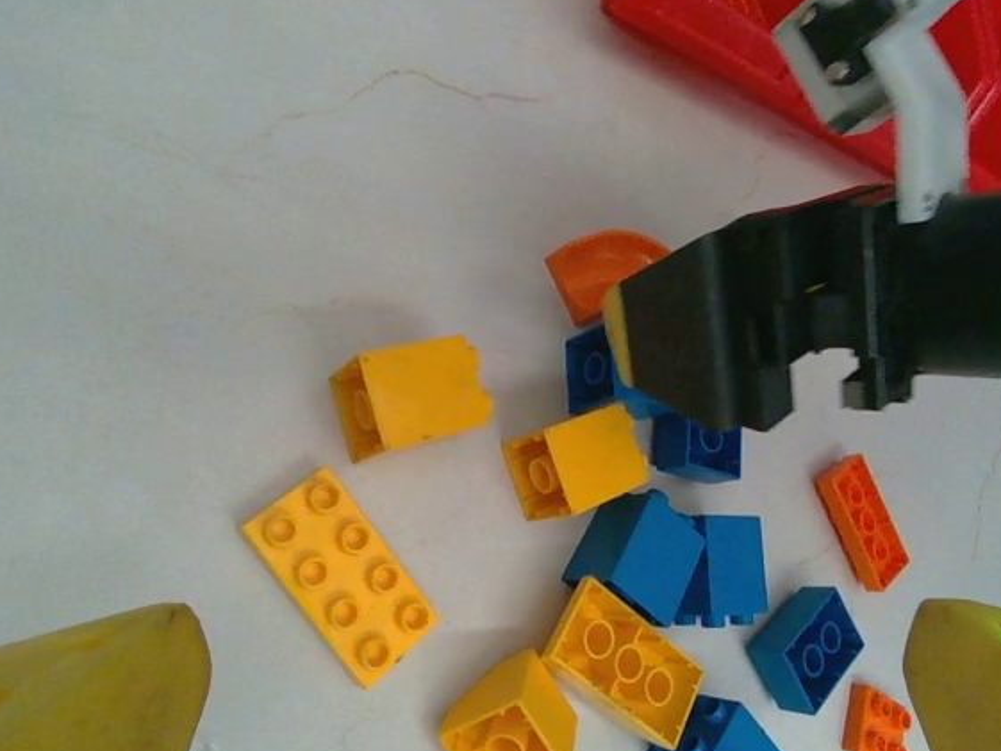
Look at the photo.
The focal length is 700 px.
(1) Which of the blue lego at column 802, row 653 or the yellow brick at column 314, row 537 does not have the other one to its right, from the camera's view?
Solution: the blue lego
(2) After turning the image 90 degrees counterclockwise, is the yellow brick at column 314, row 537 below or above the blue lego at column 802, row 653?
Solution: below
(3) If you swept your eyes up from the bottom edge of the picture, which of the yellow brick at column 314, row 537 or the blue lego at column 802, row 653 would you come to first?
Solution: the blue lego
